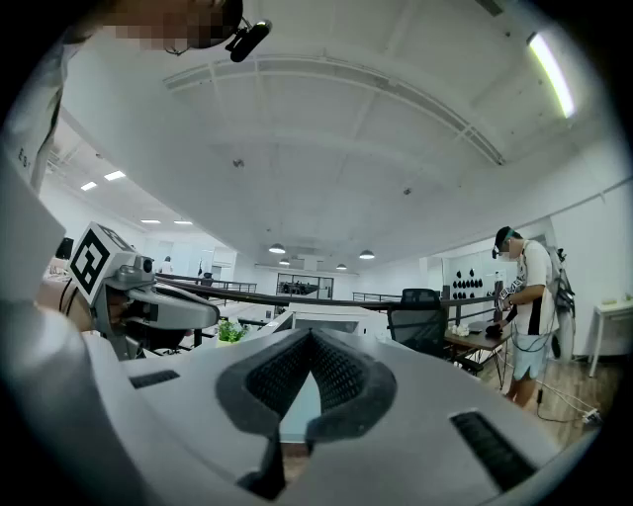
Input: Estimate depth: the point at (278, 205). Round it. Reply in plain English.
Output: It's about 373 centimetres away.
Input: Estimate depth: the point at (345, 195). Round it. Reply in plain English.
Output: It's about 342 centimetres away.
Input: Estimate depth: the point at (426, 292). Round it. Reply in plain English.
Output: It's about 104 centimetres away.
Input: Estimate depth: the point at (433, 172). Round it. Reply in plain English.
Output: It's about 237 centimetres away.
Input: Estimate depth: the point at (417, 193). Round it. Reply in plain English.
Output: It's about 300 centimetres away.
